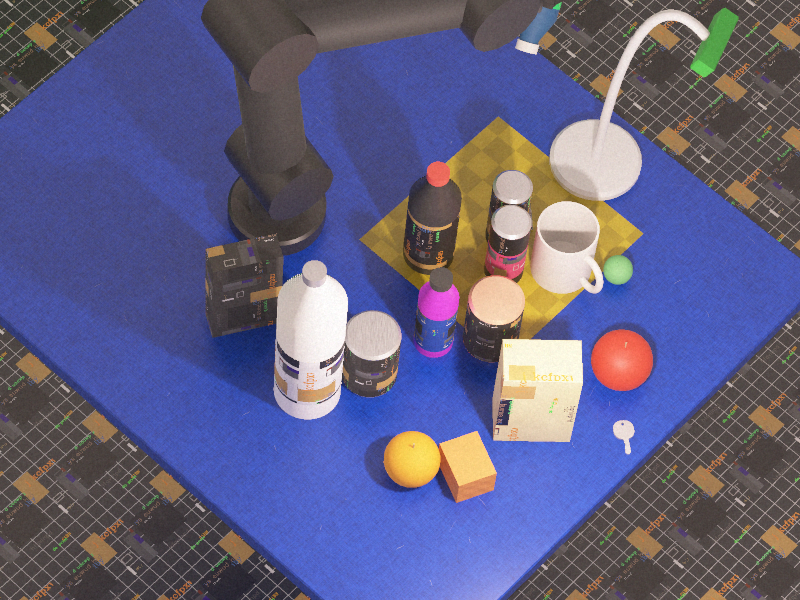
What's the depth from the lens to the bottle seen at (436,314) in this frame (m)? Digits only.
4.08
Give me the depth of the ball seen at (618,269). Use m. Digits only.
4.22
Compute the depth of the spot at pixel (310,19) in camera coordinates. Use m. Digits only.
3.84
